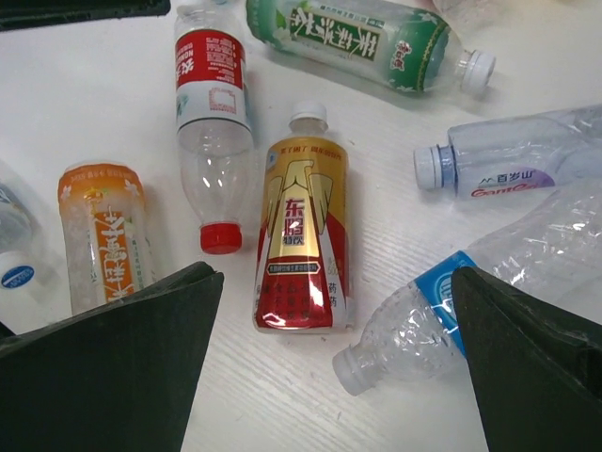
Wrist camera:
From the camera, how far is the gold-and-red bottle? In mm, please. Around 269 mm.
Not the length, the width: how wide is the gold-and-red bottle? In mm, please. Around 62 mm.
